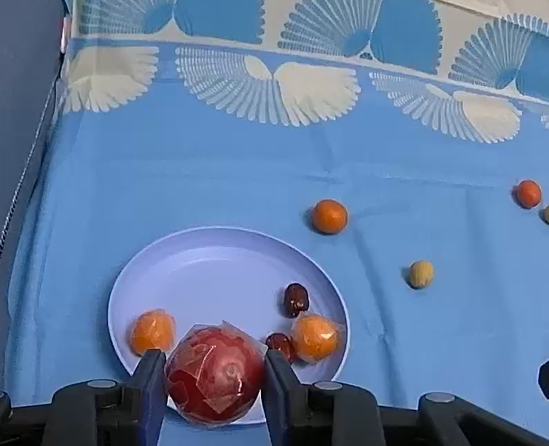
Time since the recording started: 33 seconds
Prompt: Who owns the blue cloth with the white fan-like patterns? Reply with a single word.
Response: Unknown

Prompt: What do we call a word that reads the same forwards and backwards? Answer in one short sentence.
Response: It is called a palindrome.

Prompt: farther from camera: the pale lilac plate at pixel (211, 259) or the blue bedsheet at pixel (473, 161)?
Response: The blue bedsheet

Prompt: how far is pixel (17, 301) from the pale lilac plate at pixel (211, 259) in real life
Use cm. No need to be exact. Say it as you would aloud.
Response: Eighteen centimetres

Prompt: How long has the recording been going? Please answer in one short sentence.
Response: The recording has been going for 33 seconds.

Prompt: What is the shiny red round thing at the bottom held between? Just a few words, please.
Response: Between two black gripper fingers

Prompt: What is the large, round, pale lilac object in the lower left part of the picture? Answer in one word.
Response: Plate

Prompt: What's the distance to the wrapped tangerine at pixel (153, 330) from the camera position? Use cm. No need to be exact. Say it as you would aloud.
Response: Thirty-eight centimetres

